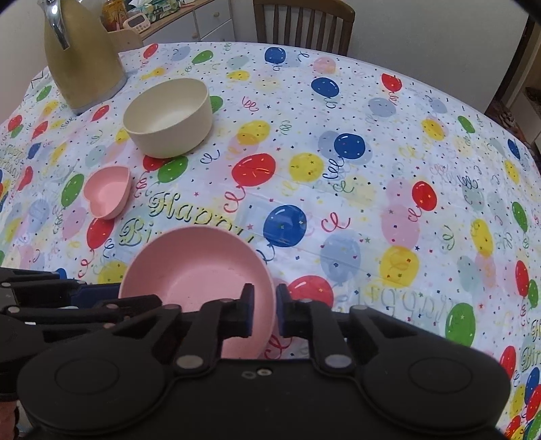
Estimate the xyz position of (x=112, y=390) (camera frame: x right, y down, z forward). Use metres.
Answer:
(-0.034, 0.035, 0.040)

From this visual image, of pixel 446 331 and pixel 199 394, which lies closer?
pixel 199 394

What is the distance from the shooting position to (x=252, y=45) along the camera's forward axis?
395 millimetres

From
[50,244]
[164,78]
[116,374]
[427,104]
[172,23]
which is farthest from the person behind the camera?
[172,23]

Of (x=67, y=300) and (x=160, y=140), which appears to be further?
(x=160, y=140)

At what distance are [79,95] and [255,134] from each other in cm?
37.0

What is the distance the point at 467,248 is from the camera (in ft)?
0.718

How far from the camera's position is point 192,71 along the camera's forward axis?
37.8 cm

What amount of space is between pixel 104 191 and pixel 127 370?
0.292 metres

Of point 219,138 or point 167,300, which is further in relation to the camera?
point 219,138

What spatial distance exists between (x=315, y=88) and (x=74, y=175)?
38.9 centimetres

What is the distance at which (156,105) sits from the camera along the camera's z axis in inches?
11.52

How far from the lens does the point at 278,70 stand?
36.5cm

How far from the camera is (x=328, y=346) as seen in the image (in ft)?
0.209

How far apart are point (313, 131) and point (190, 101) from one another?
16.9 cm

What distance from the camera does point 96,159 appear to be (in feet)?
0.979

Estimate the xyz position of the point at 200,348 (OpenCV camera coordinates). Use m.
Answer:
(-0.018, 0.032, 0.062)

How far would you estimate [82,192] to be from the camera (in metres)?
0.274

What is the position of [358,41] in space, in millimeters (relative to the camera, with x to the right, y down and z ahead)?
(403, -811, 802)

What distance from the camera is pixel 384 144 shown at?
285mm

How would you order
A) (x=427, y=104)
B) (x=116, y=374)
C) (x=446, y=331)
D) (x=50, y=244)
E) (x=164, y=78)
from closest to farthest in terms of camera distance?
1. (x=116, y=374)
2. (x=446, y=331)
3. (x=50, y=244)
4. (x=427, y=104)
5. (x=164, y=78)

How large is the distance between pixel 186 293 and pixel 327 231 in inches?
5.45

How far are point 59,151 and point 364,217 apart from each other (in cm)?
46.5
